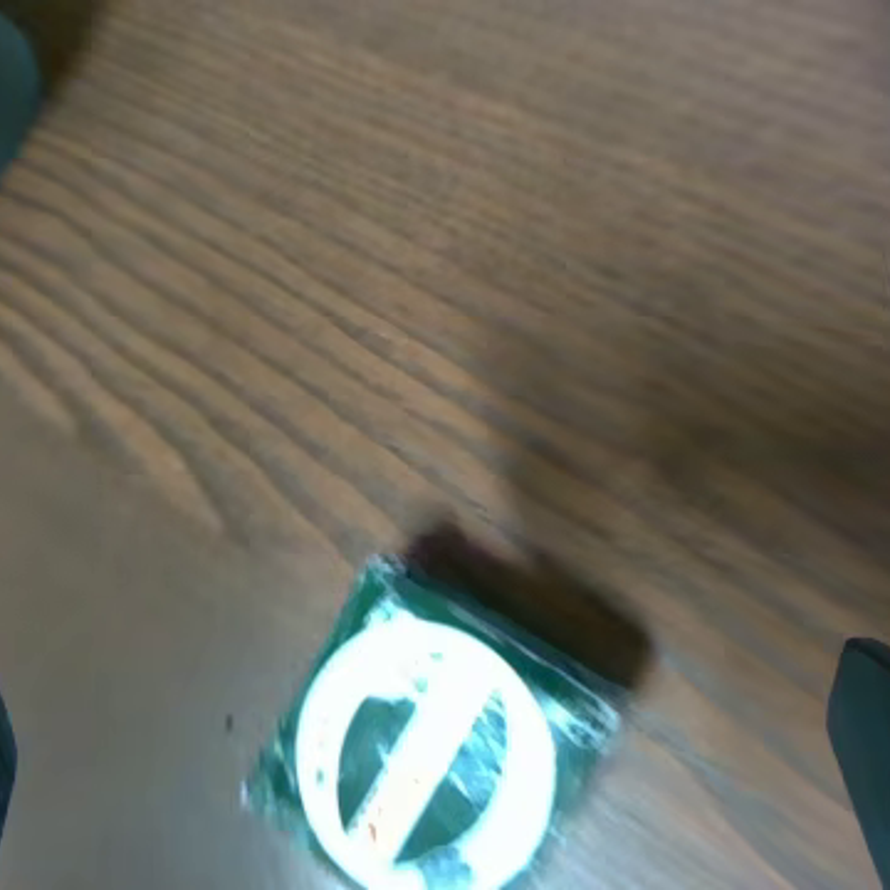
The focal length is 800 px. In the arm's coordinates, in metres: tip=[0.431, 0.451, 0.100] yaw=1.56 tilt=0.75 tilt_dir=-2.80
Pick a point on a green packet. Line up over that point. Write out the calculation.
Green packet: pixel (438, 745)
Spot straight below the gripper: (512, 705)
Error right in the image ≈ -0.015 m
Error up in the image ≈ -0.008 m
Image right, in the arm's axes = (cos(yaw), sin(yaw)) = (cos(1.56), sin(1.56)) = (0.011, 1.000)
Image up, in the arm's axes = (-sin(yaw), cos(yaw)) = (-1.000, 0.011)
Move = error right · image right + error up · image up = -0.015 · (0.011, 1.000) + (-0.008) · (-1.000, 0.011) = (0.008, -0.015) m
Goal = tip + move = (0.431, 0.451) + (0.008, -0.015) = (0.439, 0.436) m
Distance to move = √(0.008² + (-0.015)²) = 0.017 m
Lined up before moving (within 0.02 m)? 0.017 < 0.02, so yes
